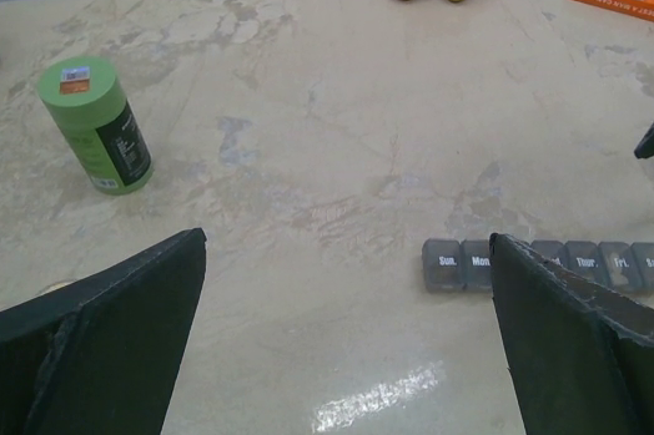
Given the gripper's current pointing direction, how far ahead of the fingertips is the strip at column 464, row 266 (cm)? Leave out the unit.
10.6
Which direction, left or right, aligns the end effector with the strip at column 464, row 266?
right
